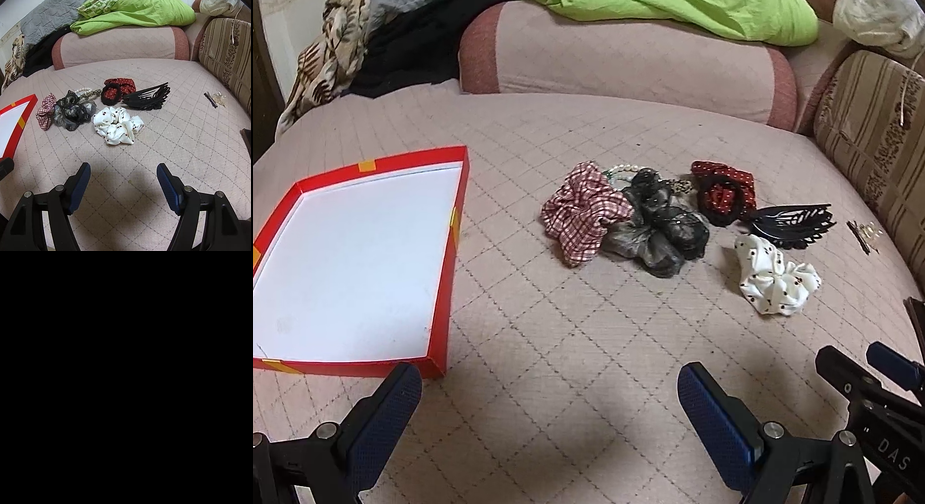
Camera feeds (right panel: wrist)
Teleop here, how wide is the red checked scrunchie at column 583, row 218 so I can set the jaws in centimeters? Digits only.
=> 6.0
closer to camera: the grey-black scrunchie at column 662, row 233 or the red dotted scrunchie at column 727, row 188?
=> grey-black scrunchie
